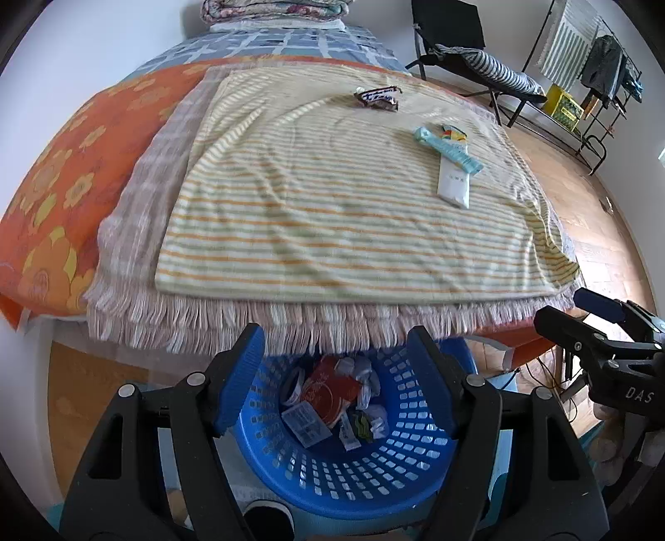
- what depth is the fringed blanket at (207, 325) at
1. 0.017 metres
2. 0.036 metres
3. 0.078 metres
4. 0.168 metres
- 4. 0.168 metres
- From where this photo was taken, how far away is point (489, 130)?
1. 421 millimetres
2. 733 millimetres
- 1. 421 millimetres
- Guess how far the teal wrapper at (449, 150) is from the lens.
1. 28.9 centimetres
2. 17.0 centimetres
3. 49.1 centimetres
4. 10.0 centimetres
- 1. 28.9 centimetres
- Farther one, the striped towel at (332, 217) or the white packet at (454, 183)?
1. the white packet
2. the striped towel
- 1. the white packet
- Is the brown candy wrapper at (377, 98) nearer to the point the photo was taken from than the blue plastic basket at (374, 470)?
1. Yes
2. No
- 2. No
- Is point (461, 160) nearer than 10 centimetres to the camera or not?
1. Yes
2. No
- 2. No
